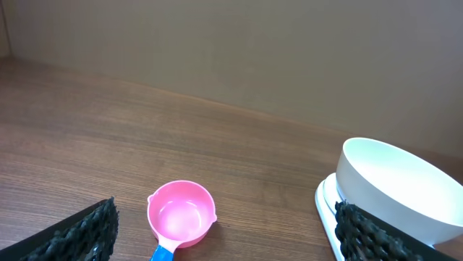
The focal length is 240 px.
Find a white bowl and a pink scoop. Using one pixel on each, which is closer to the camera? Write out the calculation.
White bowl: pixel (389, 182), depth ≈ 38.2 cm
Pink scoop: pixel (181, 212), depth ≈ 28.7 cm
Comparison: 28.7 < 38.2
Closer: pink scoop
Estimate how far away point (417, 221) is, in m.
0.246
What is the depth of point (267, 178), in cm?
40.0
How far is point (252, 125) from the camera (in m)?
0.558
